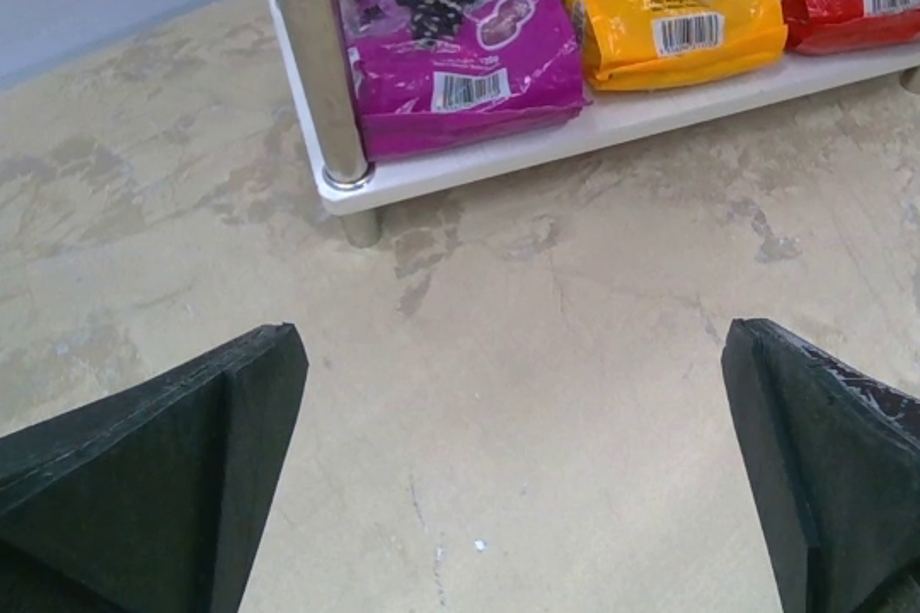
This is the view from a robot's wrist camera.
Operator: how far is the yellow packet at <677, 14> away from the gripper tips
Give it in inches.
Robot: 13 inches
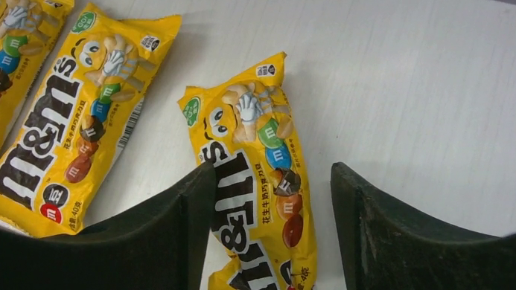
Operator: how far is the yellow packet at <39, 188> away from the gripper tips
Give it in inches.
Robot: 5 inches
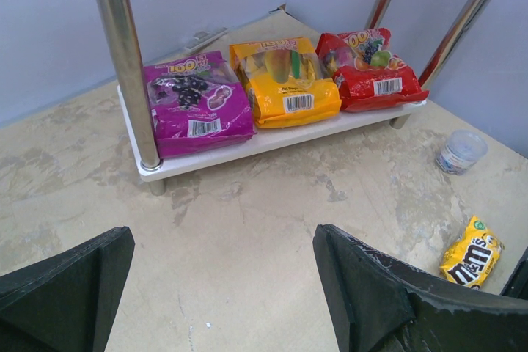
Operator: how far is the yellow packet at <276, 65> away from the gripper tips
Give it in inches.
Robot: 14 inches
